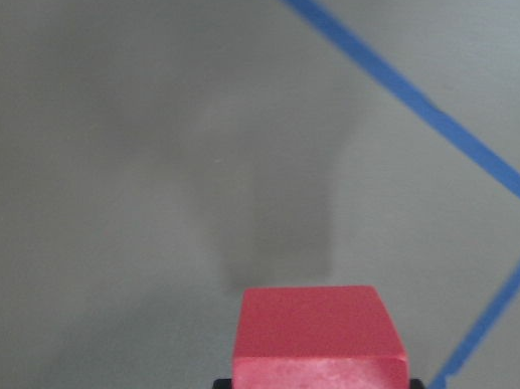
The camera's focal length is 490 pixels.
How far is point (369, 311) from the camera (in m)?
0.17
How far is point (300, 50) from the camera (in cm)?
24.2
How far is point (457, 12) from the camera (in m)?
0.25
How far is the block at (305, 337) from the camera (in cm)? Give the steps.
True size ≈ 5.2 cm
Edges: (236, 337), (399, 337)
Apparent size = 399 - 236 = 163 px
Distance = focal length × true size / apparent size = 490 × 5.2 / 163 = 15.6 cm
